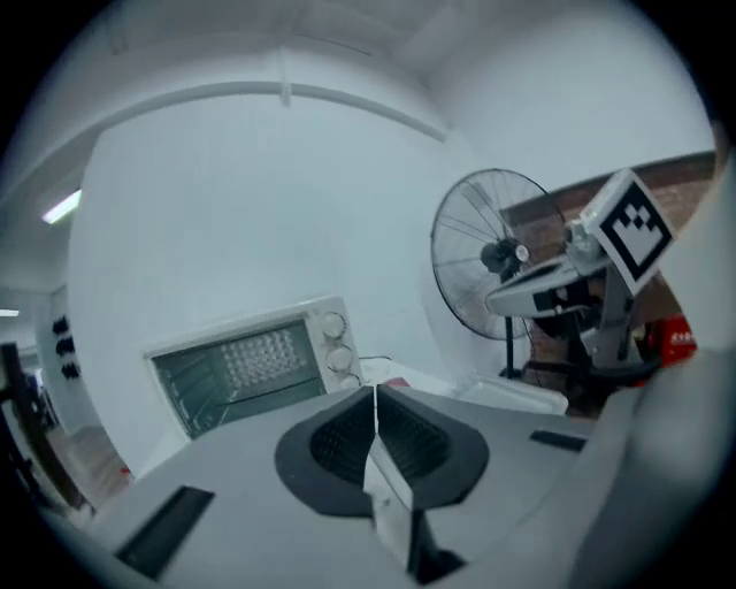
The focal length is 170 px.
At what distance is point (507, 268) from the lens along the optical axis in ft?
2.153

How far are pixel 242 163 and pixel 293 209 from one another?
0.284 m

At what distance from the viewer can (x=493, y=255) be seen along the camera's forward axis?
2.253 feet

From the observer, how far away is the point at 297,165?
55.9 centimetres

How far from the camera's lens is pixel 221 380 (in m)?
0.391

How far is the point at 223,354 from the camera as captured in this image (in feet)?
1.338

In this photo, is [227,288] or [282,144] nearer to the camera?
[227,288]

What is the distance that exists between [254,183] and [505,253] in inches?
40.81

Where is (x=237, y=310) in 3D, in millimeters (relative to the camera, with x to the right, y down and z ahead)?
(-406, 41, 450)

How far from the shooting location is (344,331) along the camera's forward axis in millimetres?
324

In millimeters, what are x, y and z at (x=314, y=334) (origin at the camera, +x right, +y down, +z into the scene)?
(-103, 68, 302)

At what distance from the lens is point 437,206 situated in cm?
94.4

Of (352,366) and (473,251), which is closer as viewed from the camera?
(352,366)

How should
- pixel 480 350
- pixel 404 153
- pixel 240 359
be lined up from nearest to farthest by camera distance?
pixel 240 359 → pixel 404 153 → pixel 480 350

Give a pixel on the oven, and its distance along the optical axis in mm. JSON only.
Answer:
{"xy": [252, 361], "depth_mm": 448}

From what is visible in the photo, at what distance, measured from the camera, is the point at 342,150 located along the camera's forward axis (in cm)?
65.9

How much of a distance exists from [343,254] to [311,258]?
0.122 meters

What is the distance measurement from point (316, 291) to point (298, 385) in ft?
1.007
